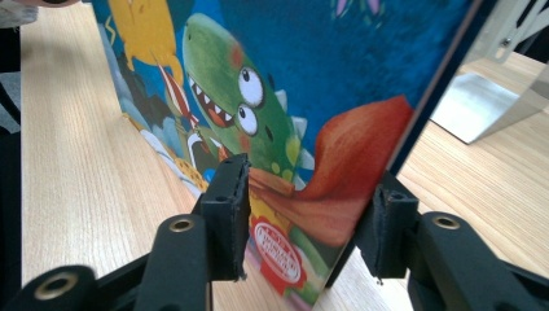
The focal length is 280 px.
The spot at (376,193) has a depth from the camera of 0.075m.
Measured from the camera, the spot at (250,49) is 0.083m away.
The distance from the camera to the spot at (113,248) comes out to 0.161m.
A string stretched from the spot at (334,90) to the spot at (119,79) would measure 0.199m.
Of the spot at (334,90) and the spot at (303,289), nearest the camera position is the spot at (334,90).
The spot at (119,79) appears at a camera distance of 0.212m.
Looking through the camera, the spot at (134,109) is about 0.217m away.
